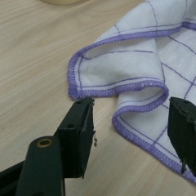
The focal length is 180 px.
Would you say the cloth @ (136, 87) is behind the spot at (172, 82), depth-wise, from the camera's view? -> No
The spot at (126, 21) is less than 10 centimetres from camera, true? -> No
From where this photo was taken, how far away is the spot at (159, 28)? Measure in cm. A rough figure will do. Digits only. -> 18
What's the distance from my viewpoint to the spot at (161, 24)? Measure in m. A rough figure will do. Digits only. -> 0.18
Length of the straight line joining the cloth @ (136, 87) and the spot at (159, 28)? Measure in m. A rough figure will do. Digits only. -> 0.08
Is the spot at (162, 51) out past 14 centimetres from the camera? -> Yes
